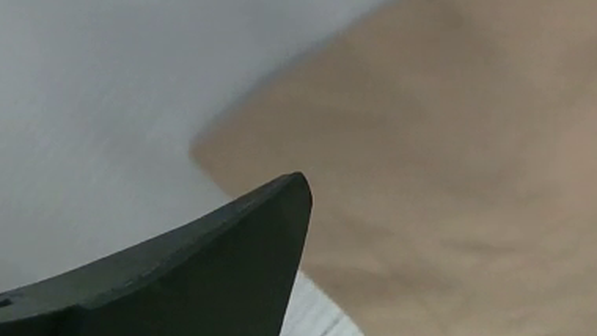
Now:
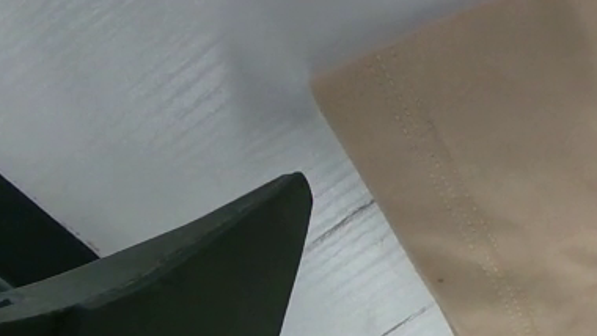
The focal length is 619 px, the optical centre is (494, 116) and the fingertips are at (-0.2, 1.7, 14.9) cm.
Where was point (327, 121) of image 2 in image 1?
[208, 176]
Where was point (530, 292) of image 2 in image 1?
[420, 284]
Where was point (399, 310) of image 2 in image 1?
[316, 325]
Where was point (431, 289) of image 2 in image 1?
[334, 300]
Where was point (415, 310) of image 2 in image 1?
[329, 322]
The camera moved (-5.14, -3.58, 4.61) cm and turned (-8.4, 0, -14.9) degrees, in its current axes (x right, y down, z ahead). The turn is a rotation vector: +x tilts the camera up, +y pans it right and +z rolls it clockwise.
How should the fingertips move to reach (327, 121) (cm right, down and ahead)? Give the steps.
In image 1: (208, 176)
Lens distortion: small
Without the rotation = (208, 176) rotated by (8.4, 0, 14.9) degrees = (212, 10)
Shift in x = 212 - 327 = -115 px
Pixels from centre = 212 - 494 = -282 px
Depth = (focal length × move right - pixels from centre × move ahead) / shift = (619 × (-5.14) - (-282) × 4.61) / (-115) = (-3181.66 - (-1300.02)) / (-115) = -1881.64 / (-115) = 16.4 cm
Right of the camera = (x - centre x) × depth / focal length = (327 - 494) × 16.4 / 619 = -4.4 cm
Down from the camera = (y - centre y) × depth / focal length = (121 - 116) × 16.4 / 619 = 0.1 cm
Offset = (right, down, depth) - fingertips = (-4.4, 0.1, 16.4) - (-0.2, 1.7, 14.9) = (-4.2, -1.6, 1.5) cm
If I closed now, would that point be between the fingertips? no
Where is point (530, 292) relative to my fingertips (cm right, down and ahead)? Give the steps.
In image 1: (420, 284)
Lens distortion: small
Without the rotation = (420, 284) rotated by (8.4, 0, 14.9) degrees = (394, 167)
Shift in x = 394 - 530 = -136 px
Pixels from centre = 394 - 494 = -100 px
Depth = (focal length × move right - pixels from centre × move ahead) / shift = (619 × (-5.14) - (-100) × 4.61) / (-136) = (-3181.66 - (-461)) / (-136) = -2720.66 / (-136) = 20.0 cm
Right of the camera = (x - centre x) × depth / focal length = (530 - 494) × 20.0 / 619 = 1.2 cm
Down from the camera = (y - centre y) × depth / focal length = (292 - 116) × 20.0 / 619 = 5.7 cm
Offset = (right, down, depth) - fingertips = (1.2, 5.7, 20.0) - (-0.2, 1.7, 14.9) = (1.4, 4.0, 5.1) cm
If I closed now, would that point be between the fingertips? no
